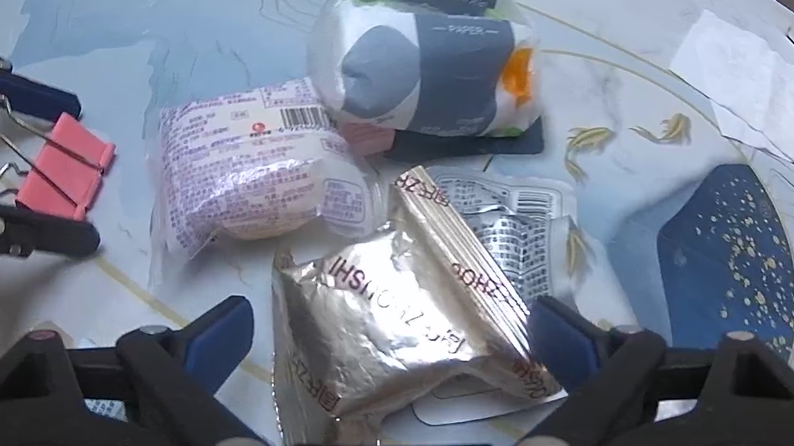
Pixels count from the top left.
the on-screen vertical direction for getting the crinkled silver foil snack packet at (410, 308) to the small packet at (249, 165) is up
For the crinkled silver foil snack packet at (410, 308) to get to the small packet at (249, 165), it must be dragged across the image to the left.
